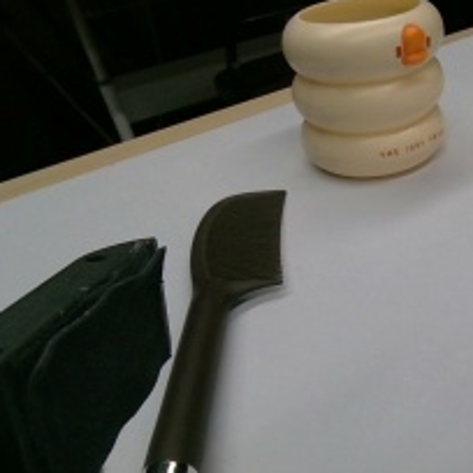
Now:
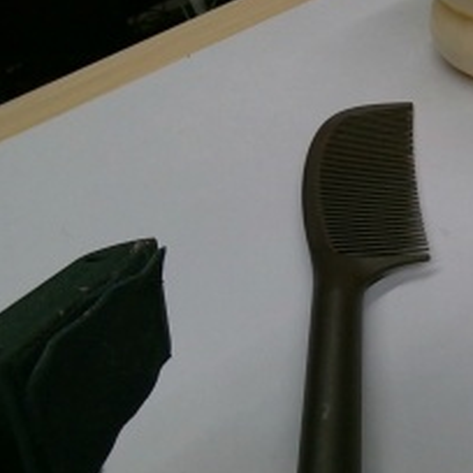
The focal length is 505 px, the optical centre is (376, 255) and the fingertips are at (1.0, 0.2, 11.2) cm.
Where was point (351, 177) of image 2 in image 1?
[234, 232]
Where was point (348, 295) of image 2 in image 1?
[217, 308]
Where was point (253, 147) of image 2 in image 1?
[157, 221]
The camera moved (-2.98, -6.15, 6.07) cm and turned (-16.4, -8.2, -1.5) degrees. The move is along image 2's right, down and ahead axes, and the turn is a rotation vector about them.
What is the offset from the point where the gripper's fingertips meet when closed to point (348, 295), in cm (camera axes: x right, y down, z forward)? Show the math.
Match in image 1: (217, 308)
Lens distortion: small
With the camera's turn undone = (217, 308) rotated by (16.4, 8.2, 1.5) degrees = (293, 159)
Parallax in y = 159 − 295 = -136 px
Pixels from centre = 159 − 255 = -96 px
Depth = (focal length × move down − pixels from centre × move ahead) / parallax = (505 × (-6.15) − (-96) × 6.07) / (-136) = (-3105.75 − (-582.72)) / (-136) = -2523.03 / (-136) = 18.6 cm
Right of the camera = (x − centre x) × depth / focal length = (348 − 376) × 18.6 / 505 = -1.0 cm
Down from the camera = (y − centre y) × depth / focal length = (295 − 255) × 18.6 / 505 = 1.5 cm
From the fingertips = (right, down, depth) − fingertips = (-1.0, 1.5, 18.6) − (1.0, 0.2, 11.2) = (-2.0, 1.3, 7.4) cm
Between the fingers? no
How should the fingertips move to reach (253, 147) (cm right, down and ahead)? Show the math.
Match in image 1: (157, 221)
Lens distortion: small
With the camera's turn undone = (157, 221) rotated by (16.4, 8.2, 1.5) degrees = (231, 69)
Parallax in y = 69 − 147 = -78 px
Pixels from centre = 69 − 255 = -186 px
Depth = (focal length × move down − pixels from centre × move ahead) / parallax = (505 × (-6.15) − (-186) × 6.07) / (-78) = (-3105.75 − (-1129.02)) / (-78) = -1976.73 / (-78) = 25.3 cm
Right of the camera = (x − centre x) × depth / focal length = (253 − 376) × 25.3 / 505 = -6.2 cm
Down from the camera = (y − centre y) × depth / focal length = (147 − 255) × 25.3 / 505 = -5.4 cm
From the fingertips = (right, down, depth) − fingertips = (-6.2, -5.4, 25.3) − (1.0, 0.2, 11.2) = (-7.2, -5.6, 14.1) cm
Between the fingers? no
